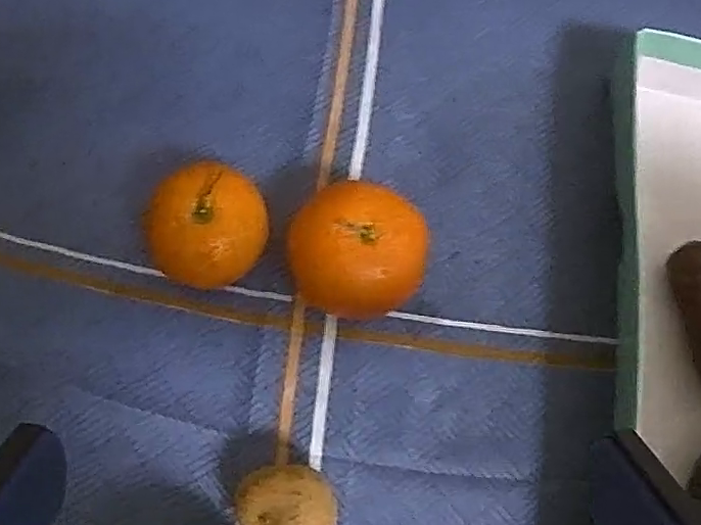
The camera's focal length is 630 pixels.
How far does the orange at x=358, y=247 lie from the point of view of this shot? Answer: 160 mm.
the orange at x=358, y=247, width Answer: 37 mm.
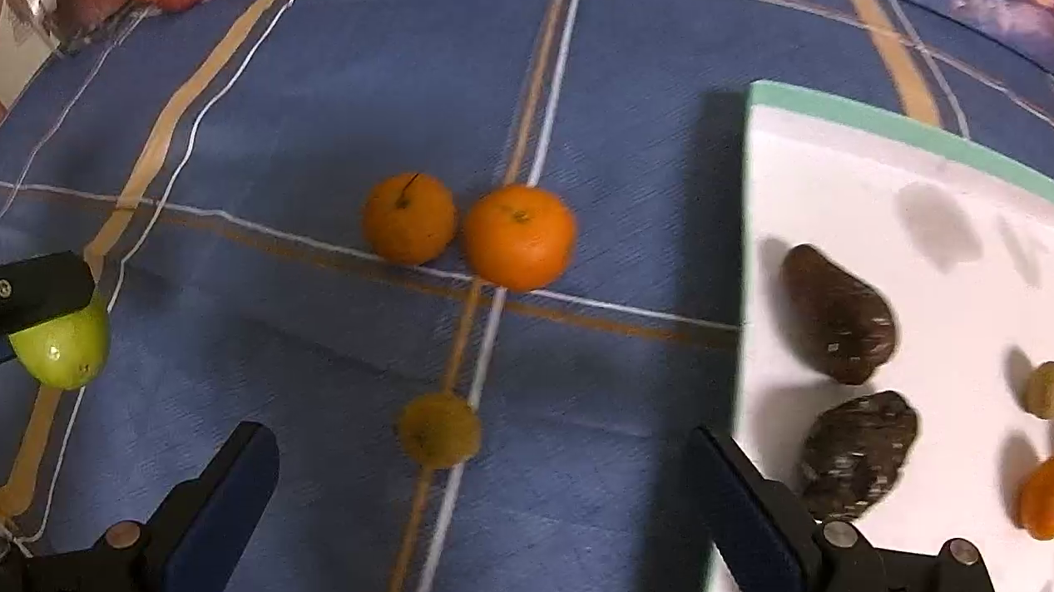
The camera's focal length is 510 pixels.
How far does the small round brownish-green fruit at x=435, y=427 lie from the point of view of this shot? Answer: 151 mm.
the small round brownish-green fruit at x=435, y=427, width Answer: 25 mm.
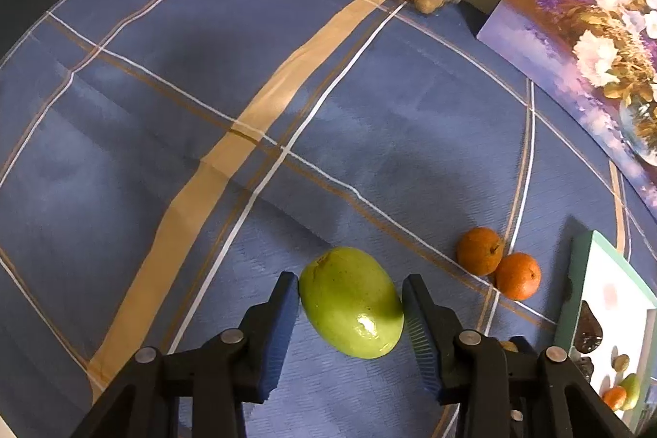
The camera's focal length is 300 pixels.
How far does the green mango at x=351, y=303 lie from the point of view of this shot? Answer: 103 mm.
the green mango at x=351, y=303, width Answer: 35 mm.
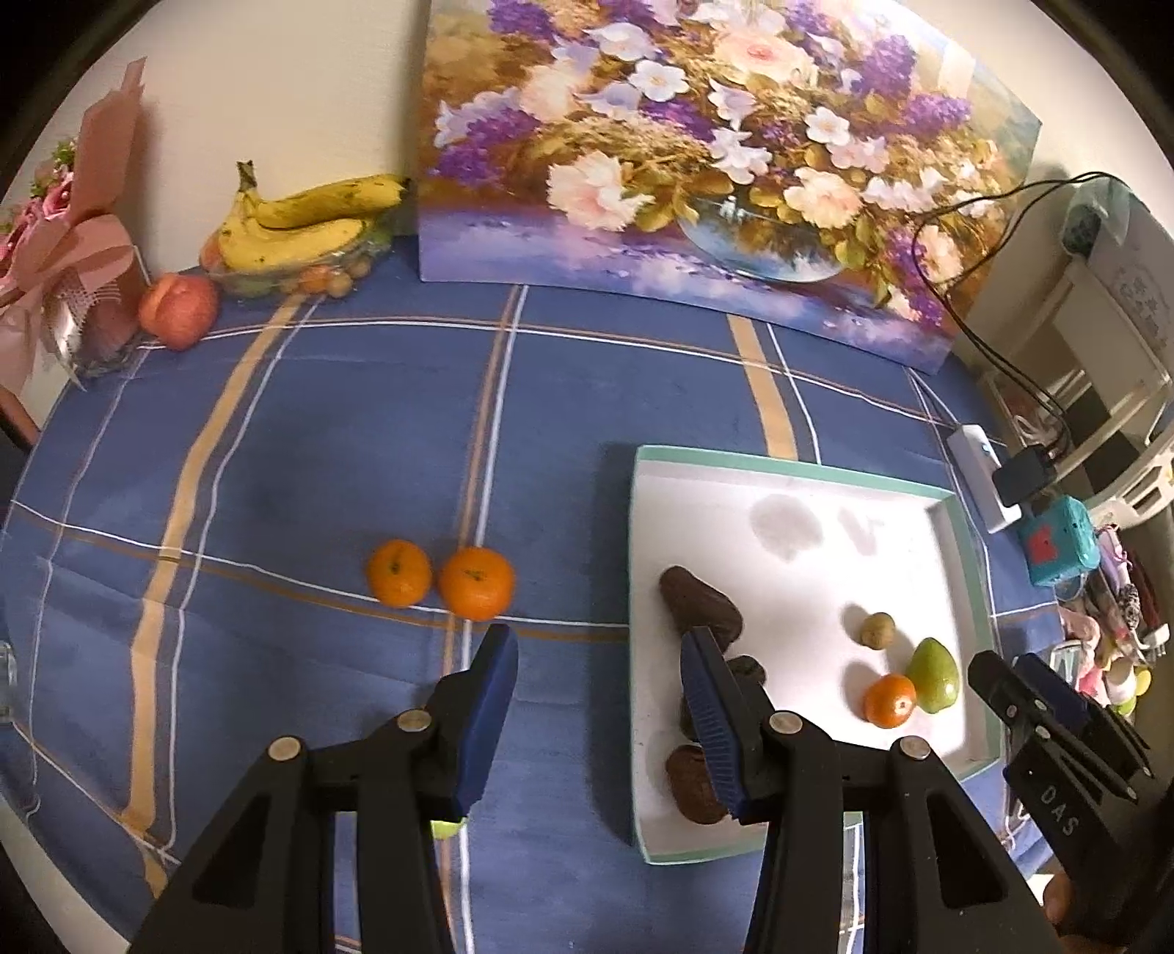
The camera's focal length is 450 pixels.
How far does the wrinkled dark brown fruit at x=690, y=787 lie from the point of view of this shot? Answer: 183 mm.
